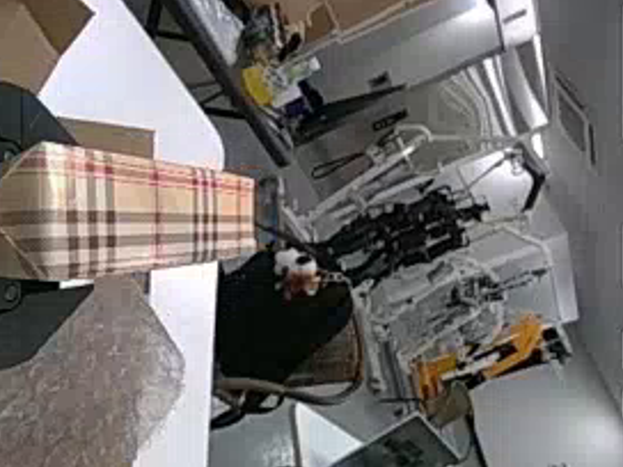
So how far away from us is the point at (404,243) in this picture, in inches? Estimated at 127.0 in.
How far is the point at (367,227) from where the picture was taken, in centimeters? 302.5 cm, roughly.
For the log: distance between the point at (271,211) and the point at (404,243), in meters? Best guess: 0.898 m.
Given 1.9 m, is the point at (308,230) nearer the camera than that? no
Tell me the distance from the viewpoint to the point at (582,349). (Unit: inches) The depth is 348.6 in.
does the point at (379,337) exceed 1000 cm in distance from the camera no
